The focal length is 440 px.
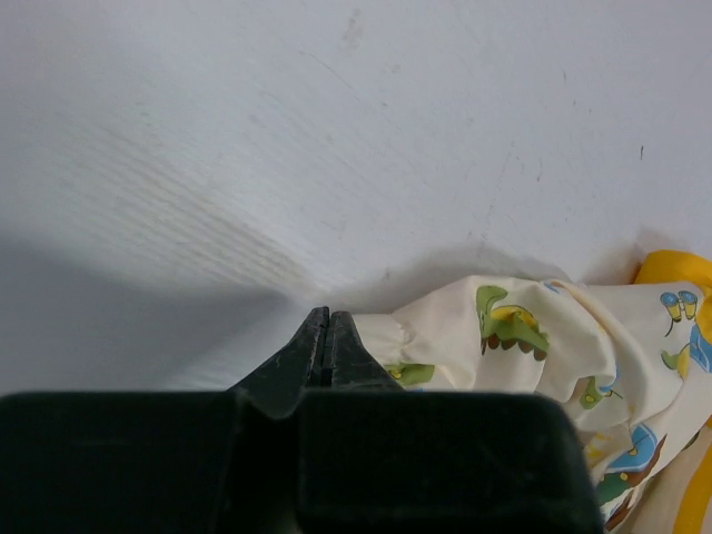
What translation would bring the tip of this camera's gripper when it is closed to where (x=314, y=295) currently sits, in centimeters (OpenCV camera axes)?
(-0.8, -0.7, 2.0)

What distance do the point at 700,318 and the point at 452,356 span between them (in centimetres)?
20.9

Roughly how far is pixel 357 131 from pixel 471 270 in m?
0.097

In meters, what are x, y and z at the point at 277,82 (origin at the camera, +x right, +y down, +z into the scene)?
(-0.024, -0.064, 0.147)

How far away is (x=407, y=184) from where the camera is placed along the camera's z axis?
18.9 centimetres

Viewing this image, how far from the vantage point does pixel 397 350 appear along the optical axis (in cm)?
18.0

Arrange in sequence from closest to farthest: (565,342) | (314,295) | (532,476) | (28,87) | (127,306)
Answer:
1. (532,476)
2. (28,87)
3. (127,306)
4. (314,295)
5. (565,342)

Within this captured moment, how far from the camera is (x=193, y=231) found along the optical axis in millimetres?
138

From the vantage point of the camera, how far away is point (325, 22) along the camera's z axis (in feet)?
0.503

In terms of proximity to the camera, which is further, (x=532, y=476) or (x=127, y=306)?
(x=127, y=306)

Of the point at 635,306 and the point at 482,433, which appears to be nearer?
the point at 482,433

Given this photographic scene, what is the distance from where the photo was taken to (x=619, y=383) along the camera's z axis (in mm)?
247

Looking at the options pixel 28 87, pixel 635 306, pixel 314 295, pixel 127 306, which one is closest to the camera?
pixel 28 87

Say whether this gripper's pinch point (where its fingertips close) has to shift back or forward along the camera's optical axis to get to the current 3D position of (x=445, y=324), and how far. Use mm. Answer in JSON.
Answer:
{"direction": "forward", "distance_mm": 41}

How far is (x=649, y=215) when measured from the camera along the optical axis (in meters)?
0.348

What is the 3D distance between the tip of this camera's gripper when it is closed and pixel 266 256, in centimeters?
3.3

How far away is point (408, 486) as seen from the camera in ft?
0.099

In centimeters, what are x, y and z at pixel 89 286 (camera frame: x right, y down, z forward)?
(-7.3, 0.4, 12.3)

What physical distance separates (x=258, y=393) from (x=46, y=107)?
9.4 centimetres

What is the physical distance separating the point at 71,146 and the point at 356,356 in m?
0.093

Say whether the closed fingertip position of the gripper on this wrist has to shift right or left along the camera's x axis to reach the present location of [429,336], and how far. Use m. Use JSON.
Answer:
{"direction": "right", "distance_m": 0.040}

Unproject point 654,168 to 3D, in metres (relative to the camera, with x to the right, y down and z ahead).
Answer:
(0.243, -0.081, 0.341)

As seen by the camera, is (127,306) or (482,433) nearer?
(482,433)

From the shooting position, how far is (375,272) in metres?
0.186

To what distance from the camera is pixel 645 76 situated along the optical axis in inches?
12.08

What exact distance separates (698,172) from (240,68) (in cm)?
44.5
